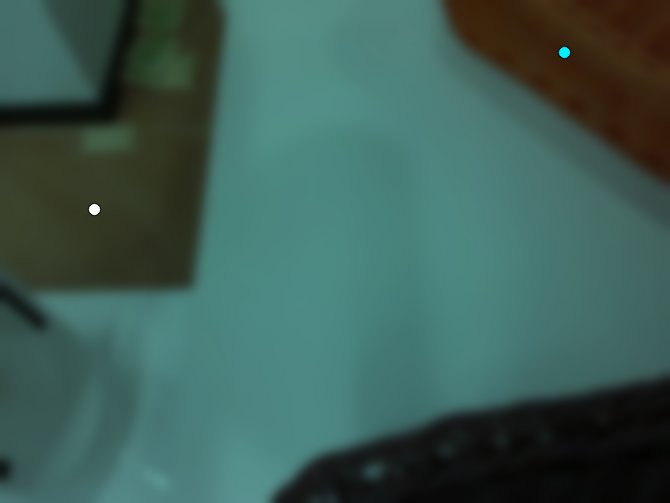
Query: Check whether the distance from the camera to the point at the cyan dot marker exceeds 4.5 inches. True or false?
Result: true
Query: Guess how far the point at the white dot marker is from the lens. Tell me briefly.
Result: 32.4 inches.
